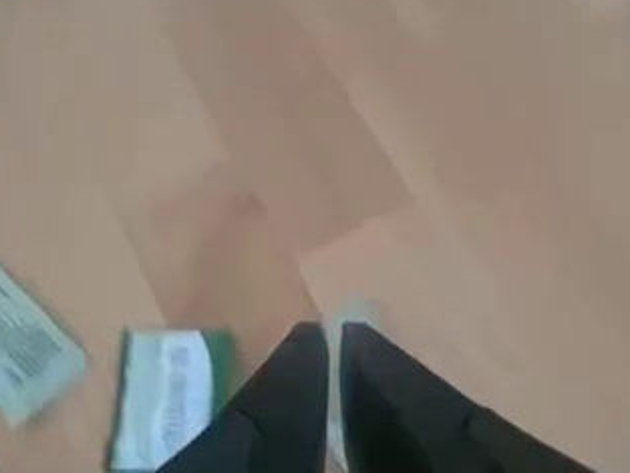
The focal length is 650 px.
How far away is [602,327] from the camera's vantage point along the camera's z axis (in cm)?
20.2

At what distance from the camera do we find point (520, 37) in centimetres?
24.3

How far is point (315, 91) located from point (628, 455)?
0.508 feet

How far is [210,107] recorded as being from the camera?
0.245m

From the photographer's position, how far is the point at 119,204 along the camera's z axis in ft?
0.767

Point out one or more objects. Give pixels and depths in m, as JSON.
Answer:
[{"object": "green-and-white sachet", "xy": [168, 395], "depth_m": 0.205}]

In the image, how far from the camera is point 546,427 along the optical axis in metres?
0.193

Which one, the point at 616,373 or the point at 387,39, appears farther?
the point at 387,39

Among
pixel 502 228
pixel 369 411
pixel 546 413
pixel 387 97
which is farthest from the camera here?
pixel 387 97

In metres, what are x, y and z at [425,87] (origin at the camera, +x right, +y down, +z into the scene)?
(0.039, -0.053, 0.239)

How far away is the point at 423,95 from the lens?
0.780 feet

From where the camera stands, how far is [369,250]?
0.716 feet

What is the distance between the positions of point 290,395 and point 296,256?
14.4 cm

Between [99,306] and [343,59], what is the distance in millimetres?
126

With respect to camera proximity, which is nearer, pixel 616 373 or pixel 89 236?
pixel 616 373

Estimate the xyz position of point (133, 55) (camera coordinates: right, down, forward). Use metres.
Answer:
(-0.072, -0.072, 0.258)

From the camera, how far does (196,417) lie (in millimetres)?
202

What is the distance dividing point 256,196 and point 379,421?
159 millimetres
